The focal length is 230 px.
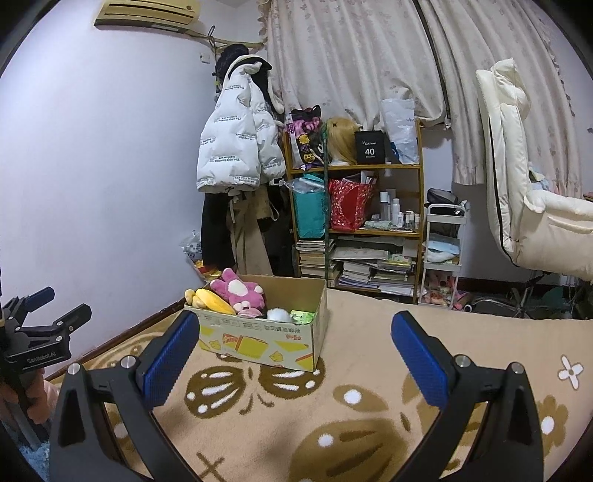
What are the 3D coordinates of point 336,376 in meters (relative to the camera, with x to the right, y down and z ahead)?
(0.068, 0.218, 0.337)

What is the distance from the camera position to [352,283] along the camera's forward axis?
48.16 inches

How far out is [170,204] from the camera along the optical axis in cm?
120.4

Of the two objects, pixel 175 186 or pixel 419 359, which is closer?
pixel 419 359

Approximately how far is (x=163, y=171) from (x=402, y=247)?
141.4cm

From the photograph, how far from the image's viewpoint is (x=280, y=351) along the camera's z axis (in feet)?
1.142

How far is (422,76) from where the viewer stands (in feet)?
2.659

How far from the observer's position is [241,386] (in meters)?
0.331

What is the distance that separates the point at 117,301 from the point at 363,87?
1.766 metres

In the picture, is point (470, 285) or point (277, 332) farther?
point (470, 285)

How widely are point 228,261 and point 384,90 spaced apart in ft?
4.212

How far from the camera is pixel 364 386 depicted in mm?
307

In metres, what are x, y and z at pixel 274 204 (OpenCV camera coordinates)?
(-0.124, -0.248, 1.355)

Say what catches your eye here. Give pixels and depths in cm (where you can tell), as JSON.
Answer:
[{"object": "white puffer jacket", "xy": [237, 148], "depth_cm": 92.8}, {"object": "shelf", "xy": [374, 231], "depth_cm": 108.4}, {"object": "yellow plush", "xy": [211, 300], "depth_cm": 37.2}, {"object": "small white cart", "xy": [443, 256], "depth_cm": 90.7}, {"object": "cream chair", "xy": [526, 178]}, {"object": "cardboard box", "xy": [259, 343], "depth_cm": 35.3}]

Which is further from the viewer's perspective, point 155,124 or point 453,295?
point 155,124

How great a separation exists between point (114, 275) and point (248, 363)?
1.060 m

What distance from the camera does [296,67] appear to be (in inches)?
44.89

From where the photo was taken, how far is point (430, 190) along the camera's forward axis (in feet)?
2.980
